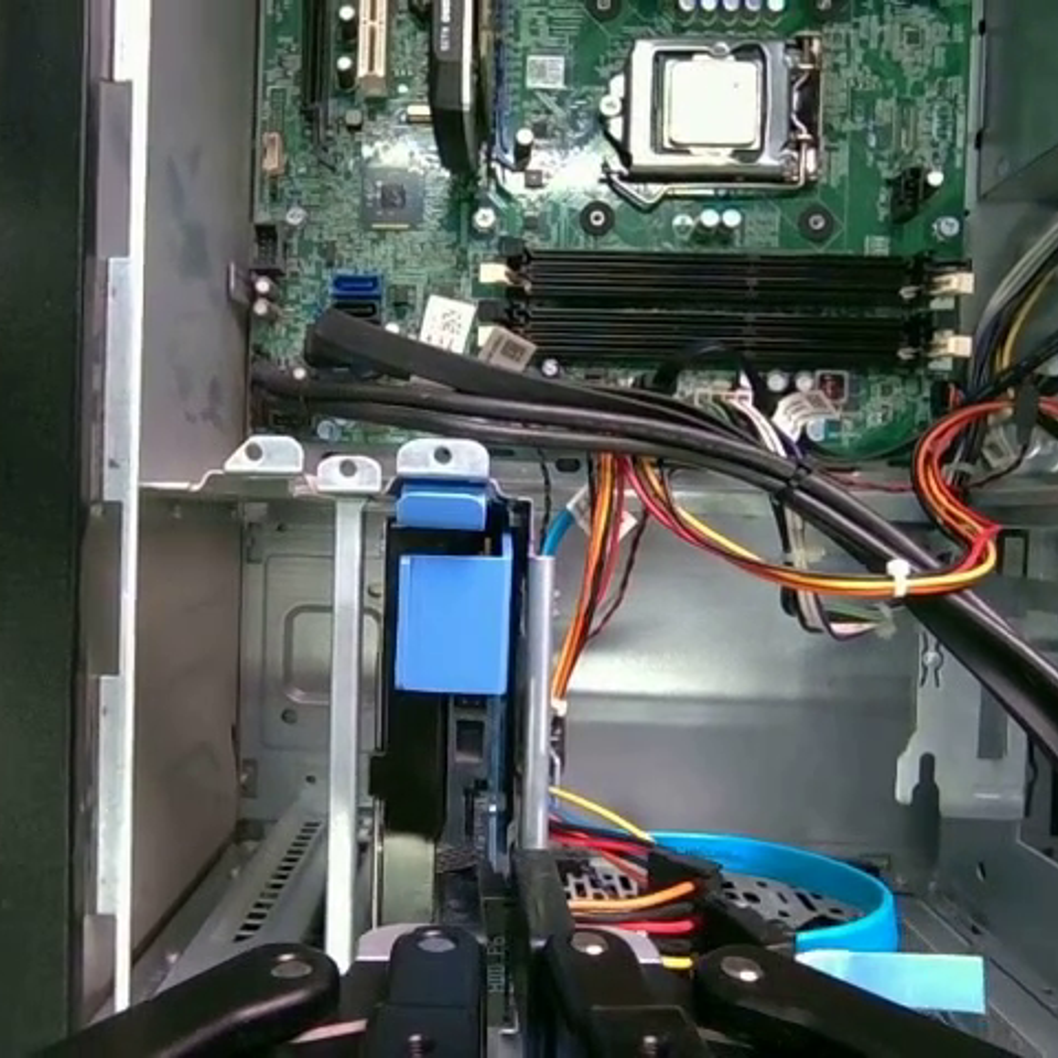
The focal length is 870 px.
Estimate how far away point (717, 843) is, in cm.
21.1
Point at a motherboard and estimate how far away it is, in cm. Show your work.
Position in the image: (679, 197)
Endpoints: (256, 228), (962, 228)
Size in pixels = 962 - 256 = 706 px
Physical size ≈ 24.2 cm
Depth = focal length · physical size / size in pixels = 870 · 24.2 / 706 = 29.8 cm
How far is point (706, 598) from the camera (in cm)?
31.8
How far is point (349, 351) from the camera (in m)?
0.247
